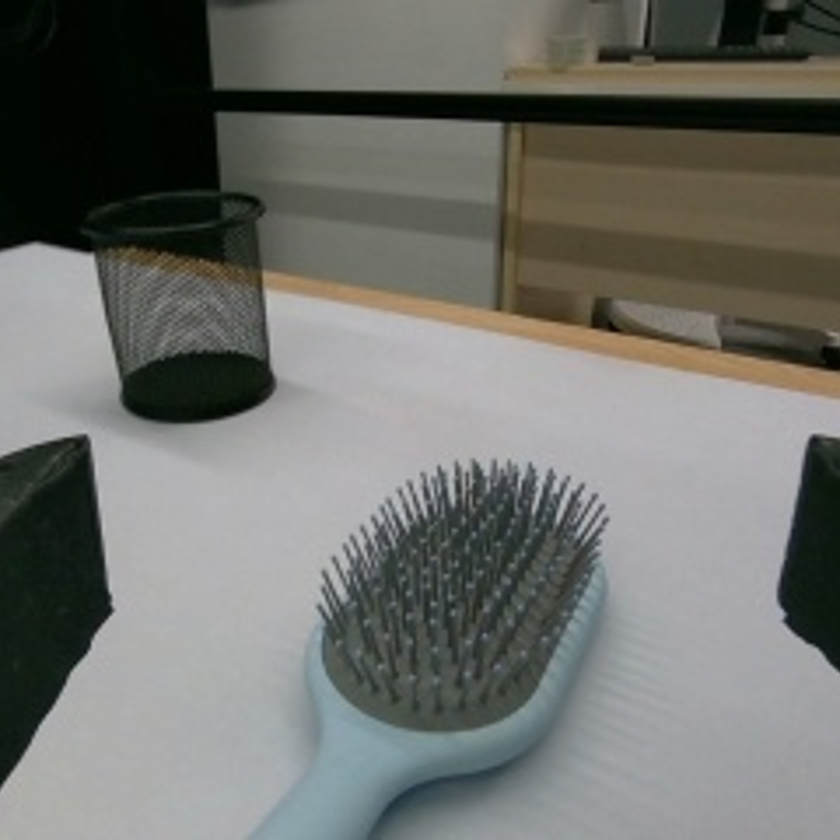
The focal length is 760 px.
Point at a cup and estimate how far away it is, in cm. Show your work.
Location: (169, 236)
Opposite edges: (106, 313), (263, 300)
Size in pixels = sqrt((263 - 106)^2 + (313 - 300)^2) = 158 px
Actual size ≈ 7.6 cm
Distance = focal length * actual size / size in pixels = 760 * 7.6 / 158 = 36.6 cm
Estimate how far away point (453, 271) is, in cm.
164.8
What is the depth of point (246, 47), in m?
1.717
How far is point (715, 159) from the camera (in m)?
1.303
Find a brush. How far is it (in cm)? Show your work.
Location: (442, 691)
Opposite edges: (316, 632), (563, 696)
Size in pixels = sqrt((563 - 316)^2 + (696 - 632)^2) = 255 px
Actual size ≈ 7.0 cm
Distance = focal length * actual size / size in pixels = 760 * 7.0 / 255 = 20.9 cm
